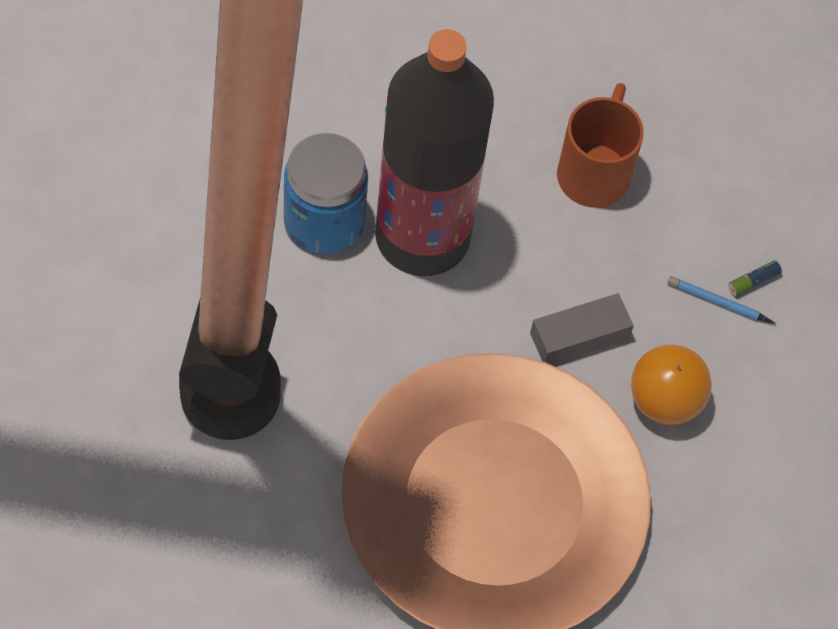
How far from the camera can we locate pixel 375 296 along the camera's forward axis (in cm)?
196.0

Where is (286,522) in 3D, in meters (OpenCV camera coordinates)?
(-0.114, 0.178, 1.859)

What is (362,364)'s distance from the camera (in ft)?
6.330

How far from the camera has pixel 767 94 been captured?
208.3 cm

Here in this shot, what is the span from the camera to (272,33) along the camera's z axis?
4.425 feet

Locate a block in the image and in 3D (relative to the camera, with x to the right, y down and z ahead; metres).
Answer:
(581, 329), at (0.144, 0.013, 1.927)

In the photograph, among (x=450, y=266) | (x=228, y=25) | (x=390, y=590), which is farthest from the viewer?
(x=450, y=266)

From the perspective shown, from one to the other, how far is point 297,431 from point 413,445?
102mm

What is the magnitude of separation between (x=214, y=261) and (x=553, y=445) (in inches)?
16.10

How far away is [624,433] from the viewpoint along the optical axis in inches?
74.51

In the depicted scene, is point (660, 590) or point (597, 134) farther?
point (597, 134)

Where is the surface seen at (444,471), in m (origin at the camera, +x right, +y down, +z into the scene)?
(0.022, 0.136, 1.884)

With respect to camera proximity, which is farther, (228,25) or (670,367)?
(670,367)

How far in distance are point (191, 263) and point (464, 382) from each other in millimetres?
273

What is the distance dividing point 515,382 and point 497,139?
0.847 feet

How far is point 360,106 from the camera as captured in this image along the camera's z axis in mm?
2049

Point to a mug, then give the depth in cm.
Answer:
(600,151), 203.8 cm

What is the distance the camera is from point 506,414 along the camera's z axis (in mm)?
1910

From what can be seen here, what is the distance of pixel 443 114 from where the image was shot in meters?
1.748
